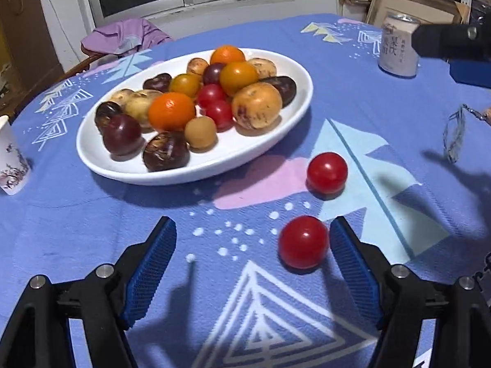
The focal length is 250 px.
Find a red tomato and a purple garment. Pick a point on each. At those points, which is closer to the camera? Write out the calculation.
Red tomato: pixel (328, 170), depth ≈ 16.9 cm
Purple garment: pixel (122, 38), depth ≈ 89.8 cm
Comparison: 16.9 < 89.8
Closer to the camera: red tomato
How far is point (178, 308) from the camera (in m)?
0.128
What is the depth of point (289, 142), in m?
0.229
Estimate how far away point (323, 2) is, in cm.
126.8
